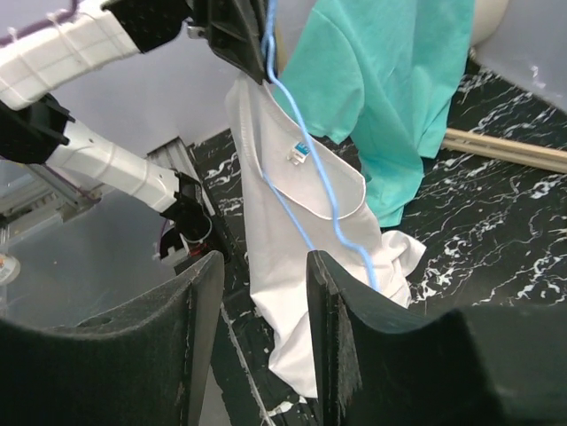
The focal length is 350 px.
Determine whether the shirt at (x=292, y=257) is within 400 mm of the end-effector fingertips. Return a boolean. true
